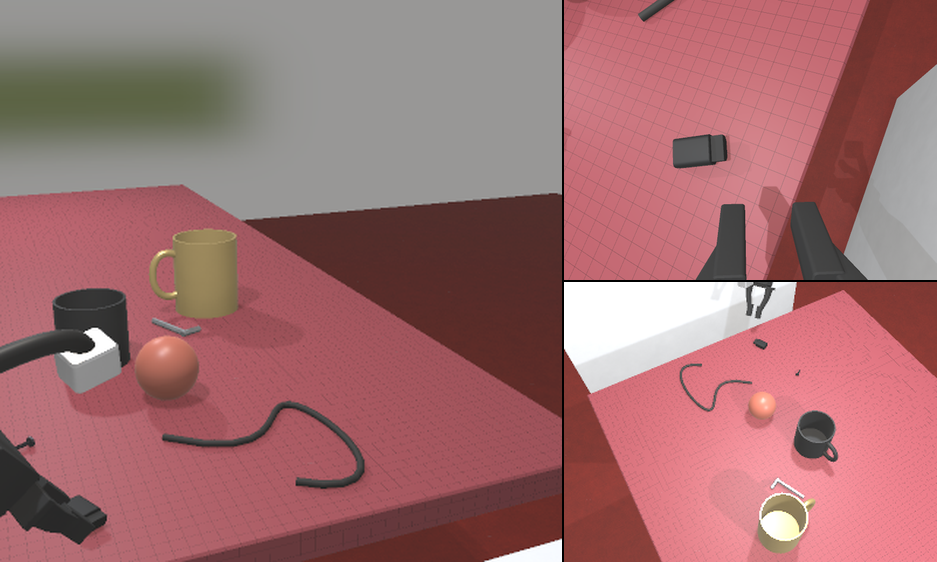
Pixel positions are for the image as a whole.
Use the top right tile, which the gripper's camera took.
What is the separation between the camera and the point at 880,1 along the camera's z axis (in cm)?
102.3

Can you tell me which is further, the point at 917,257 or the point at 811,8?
the point at 917,257

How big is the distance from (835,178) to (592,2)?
926mm

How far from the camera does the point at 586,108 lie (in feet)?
0.64

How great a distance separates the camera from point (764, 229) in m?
0.14

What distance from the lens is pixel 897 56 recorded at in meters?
0.96

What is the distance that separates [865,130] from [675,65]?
93.3 cm

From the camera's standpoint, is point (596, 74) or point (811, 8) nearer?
point (811, 8)

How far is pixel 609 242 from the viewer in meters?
0.17

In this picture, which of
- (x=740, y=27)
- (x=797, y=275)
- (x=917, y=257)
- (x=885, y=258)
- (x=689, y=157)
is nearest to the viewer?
(x=689, y=157)

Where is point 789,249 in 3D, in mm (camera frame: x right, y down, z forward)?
(160, 454, 921)

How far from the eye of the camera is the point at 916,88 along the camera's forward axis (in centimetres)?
75.3

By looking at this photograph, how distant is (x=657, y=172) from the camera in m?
0.17

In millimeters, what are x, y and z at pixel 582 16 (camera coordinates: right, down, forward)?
(-163, -120, 217)

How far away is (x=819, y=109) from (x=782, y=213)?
7.3 centimetres

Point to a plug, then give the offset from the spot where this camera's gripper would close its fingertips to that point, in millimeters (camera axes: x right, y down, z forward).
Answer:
(699, 150), offset (-42, -27, 50)

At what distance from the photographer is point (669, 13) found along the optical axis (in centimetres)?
19.4

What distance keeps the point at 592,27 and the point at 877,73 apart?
1.05 metres
